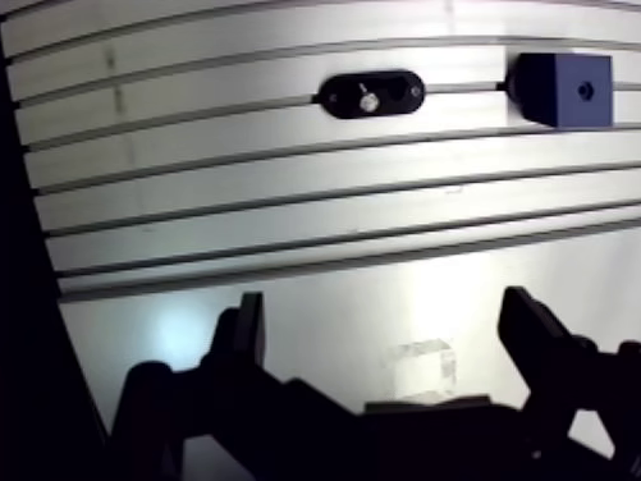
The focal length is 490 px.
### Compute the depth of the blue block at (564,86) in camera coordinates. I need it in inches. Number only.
16.5

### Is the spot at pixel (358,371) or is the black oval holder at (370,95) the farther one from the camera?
spot at pixel (358,371)

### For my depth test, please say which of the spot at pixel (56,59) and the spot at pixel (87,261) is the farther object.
spot at pixel (87,261)

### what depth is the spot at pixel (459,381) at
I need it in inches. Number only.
23.7

